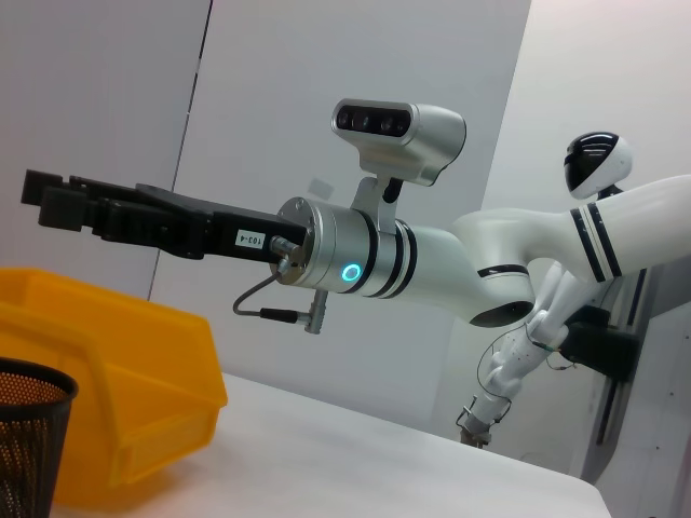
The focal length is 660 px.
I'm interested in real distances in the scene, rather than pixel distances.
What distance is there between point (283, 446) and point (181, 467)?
0.125 m

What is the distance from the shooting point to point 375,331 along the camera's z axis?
838 millimetres

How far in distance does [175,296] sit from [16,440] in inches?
22.41

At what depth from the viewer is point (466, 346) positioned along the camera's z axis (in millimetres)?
2524

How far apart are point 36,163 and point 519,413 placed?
7.454ft

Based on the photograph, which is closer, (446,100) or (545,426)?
(446,100)

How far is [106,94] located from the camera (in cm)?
69.8

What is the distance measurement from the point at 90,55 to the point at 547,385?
2.243 m

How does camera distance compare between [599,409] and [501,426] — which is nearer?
[599,409]

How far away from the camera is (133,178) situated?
0.786 metres

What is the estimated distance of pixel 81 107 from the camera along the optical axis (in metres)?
0.664

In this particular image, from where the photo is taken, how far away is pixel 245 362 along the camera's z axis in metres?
0.868

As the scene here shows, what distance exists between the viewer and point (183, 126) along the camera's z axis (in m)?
0.867

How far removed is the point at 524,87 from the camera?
2474 mm

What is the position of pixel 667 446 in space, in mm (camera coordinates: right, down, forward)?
(914, 513, 1843)

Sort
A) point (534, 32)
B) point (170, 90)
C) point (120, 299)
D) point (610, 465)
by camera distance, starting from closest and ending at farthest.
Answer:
point (120, 299) < point (170, 90) < point (610, 465) < point (534, 32)

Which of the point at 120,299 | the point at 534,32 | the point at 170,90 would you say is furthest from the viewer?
the point at 534,32

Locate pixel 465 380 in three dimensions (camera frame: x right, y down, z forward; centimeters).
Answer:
(48.9, 45.5, 252.5)

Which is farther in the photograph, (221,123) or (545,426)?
(545,426)

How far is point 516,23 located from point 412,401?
483 millimetres

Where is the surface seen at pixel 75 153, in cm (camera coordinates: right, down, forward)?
(-26.7, -11.0, 67.2)

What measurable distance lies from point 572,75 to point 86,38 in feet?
7.106

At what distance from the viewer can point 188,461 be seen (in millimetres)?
558
